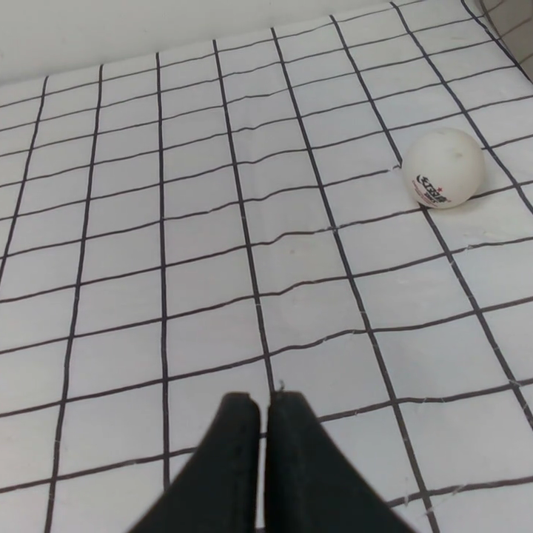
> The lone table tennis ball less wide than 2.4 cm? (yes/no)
No
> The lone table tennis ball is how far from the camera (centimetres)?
Close to 32 cm.
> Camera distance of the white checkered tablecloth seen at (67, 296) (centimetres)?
Roughly 35 cm from the viewpoint.
